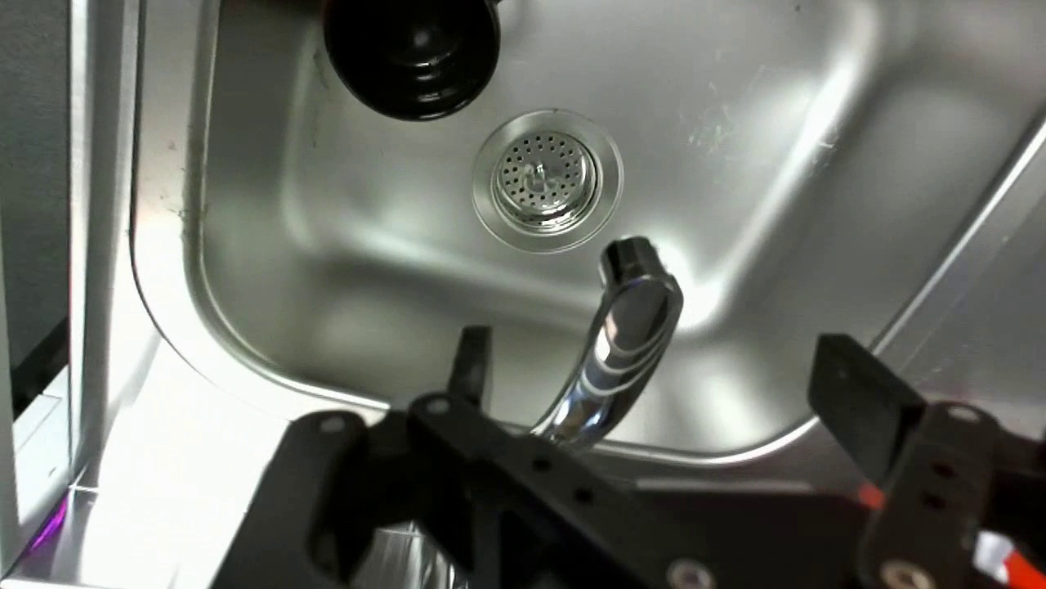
**Question:** Comparing closeness to the camera, which of these claims is accurate: the dark mug is nearer or the drain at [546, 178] is nearer?
**Answer:** the dark mug is nearer

**Question:** If a sensor reports each object's distance from the lens in meters, which reading would be lower, the drain or the dark mug?
**Answer:** the dark mug

